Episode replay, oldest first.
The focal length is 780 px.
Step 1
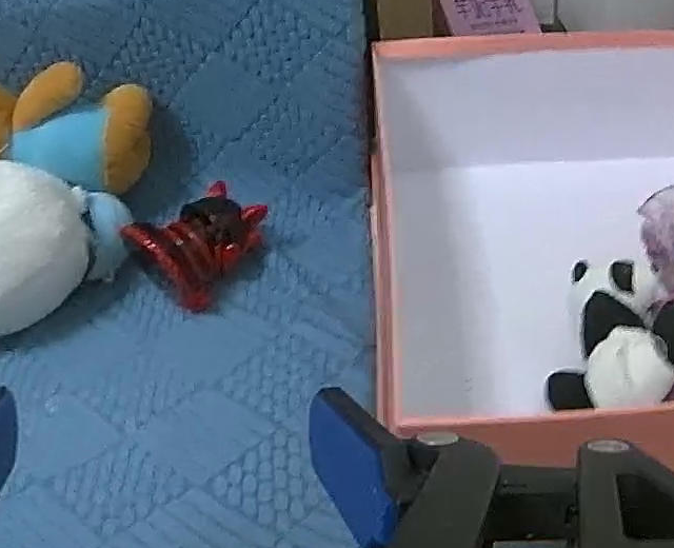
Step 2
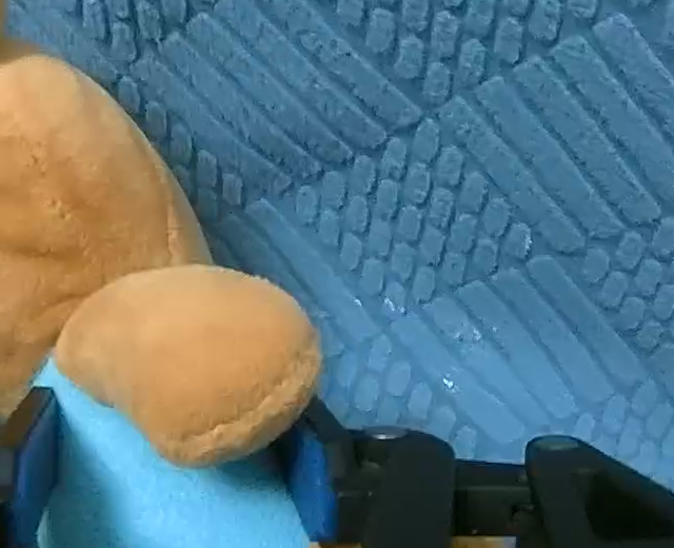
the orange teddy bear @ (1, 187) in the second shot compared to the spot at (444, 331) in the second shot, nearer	The orange teddy bear @ (1, 187) in the second shot.
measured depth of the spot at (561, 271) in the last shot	9 inches.
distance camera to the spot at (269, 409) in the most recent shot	4 inches.
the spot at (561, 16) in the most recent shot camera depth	7 inches.
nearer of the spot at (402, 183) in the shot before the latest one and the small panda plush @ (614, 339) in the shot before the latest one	The small panda plush @ (614, 339) in the shot before the latest one.
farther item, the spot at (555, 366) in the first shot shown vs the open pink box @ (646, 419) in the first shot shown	The spot at (555, 366) in the first shot shown.
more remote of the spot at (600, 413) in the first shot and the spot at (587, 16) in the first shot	The spot at (587, 16) in the first shot.
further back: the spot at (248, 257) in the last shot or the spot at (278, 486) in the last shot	The spot at (248, 257) in the last shot.
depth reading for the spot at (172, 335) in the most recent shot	4 inches.
